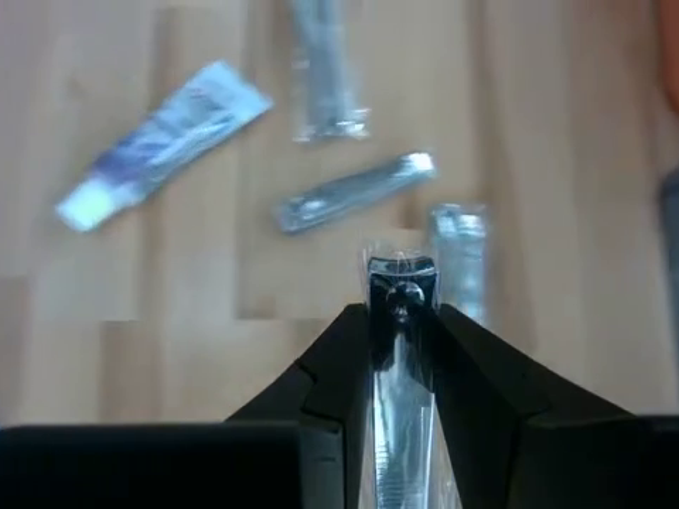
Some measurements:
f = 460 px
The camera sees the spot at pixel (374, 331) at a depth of 10 cm.
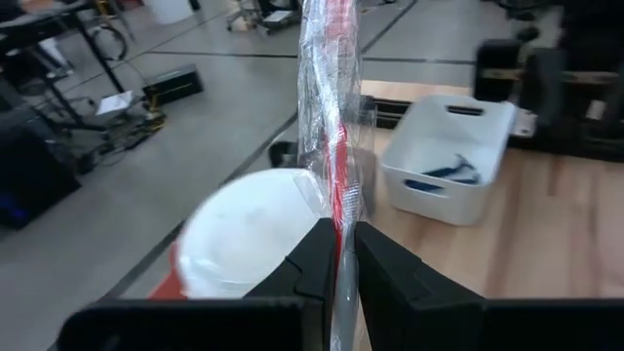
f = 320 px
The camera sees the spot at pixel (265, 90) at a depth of 278 cm.
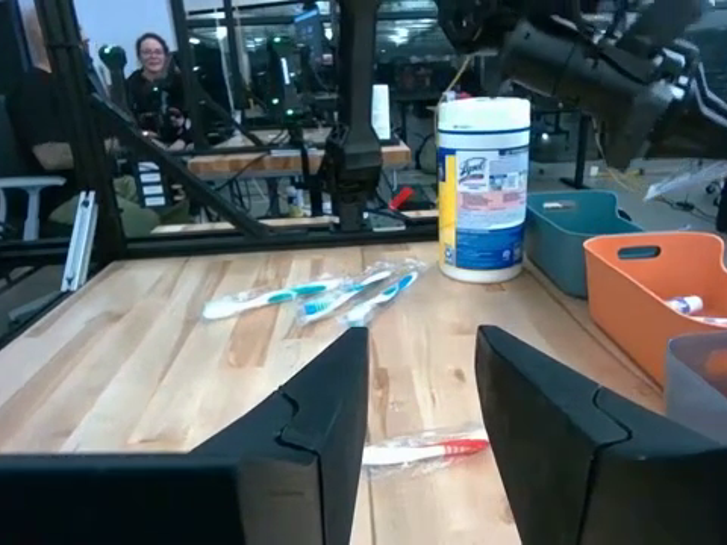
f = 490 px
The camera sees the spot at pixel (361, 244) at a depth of 77 cm.
